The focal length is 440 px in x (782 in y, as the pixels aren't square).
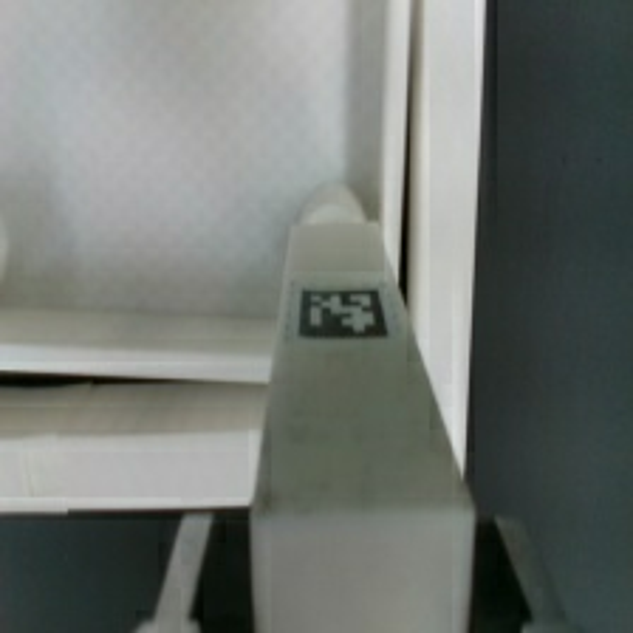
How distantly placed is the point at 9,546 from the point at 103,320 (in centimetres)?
10.3

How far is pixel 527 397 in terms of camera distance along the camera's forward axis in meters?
0.212

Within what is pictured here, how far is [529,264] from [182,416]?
158 mm

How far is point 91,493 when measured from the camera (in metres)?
0.194

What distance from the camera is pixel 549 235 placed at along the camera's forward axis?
0.198 metres

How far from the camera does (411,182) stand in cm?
17.0

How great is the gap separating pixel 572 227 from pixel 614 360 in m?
0.044

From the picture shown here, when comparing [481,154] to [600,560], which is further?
[600,560]

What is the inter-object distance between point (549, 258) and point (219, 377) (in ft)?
0.484

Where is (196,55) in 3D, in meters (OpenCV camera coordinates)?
(-0.052, -0.060, 0.185)

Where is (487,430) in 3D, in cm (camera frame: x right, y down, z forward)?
(8.0, 3.2, 21.6)

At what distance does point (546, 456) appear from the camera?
21.8cm

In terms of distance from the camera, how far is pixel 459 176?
0.167m

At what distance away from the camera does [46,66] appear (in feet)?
0.614

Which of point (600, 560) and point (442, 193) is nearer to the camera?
point (442, 193)

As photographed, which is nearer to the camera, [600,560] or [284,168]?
[284,168]

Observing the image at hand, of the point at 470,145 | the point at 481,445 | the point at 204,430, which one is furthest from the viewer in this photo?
the point at 481,445

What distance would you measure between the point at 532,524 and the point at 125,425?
0.196m

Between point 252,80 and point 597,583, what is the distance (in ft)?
0.727

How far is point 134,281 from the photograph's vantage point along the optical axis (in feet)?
0.665

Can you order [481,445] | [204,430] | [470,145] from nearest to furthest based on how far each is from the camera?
[470,145], [204,430], [481,445]

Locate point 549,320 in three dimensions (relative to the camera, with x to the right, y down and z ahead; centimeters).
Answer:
(10.5, 0.2, 20.5)

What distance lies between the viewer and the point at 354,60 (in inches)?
7.26
